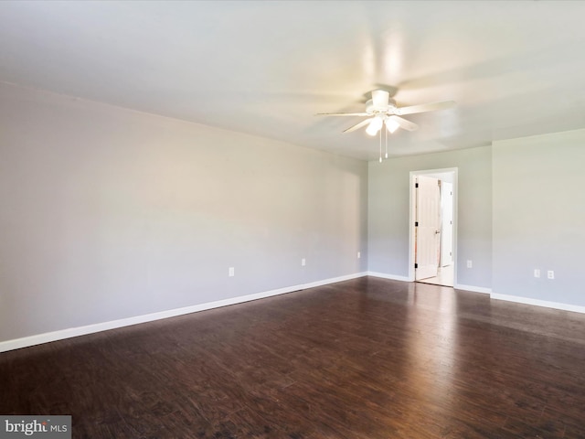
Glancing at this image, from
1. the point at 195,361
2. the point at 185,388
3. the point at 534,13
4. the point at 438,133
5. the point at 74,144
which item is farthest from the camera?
the point at 438,133

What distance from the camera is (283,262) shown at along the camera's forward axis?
202 inches

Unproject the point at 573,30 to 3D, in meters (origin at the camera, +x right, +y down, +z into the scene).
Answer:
(1.74, -1.17, 1.94)

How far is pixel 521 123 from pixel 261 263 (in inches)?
154

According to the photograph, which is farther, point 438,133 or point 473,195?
point 473,195

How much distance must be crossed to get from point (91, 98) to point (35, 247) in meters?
1.56

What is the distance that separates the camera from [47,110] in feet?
10.0

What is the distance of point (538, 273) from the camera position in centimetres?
449

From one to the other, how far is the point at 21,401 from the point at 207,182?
277 centimetres

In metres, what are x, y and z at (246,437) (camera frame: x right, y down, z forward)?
(-0.26, 1.23, 1.77)

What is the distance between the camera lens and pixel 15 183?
290 centimetres

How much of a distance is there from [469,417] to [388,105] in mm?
2491

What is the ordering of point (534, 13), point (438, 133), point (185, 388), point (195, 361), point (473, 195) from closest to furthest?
point (534, 13) < point (185, 388) < point (195, 361) < point (438, 133) < point (473, 195)

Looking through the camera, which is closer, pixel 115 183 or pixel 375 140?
pixel 115 183

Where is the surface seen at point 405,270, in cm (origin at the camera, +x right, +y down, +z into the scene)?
(223, 100, 621)

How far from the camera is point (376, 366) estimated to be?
8.63 feet

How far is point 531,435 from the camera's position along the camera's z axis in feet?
5.87

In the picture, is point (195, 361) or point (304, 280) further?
point (304, 280)

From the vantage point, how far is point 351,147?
5.36m

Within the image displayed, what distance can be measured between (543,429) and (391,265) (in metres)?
4.61

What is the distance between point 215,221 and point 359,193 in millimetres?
3396

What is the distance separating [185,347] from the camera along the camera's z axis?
9.76ft

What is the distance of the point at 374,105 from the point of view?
9.55 feet
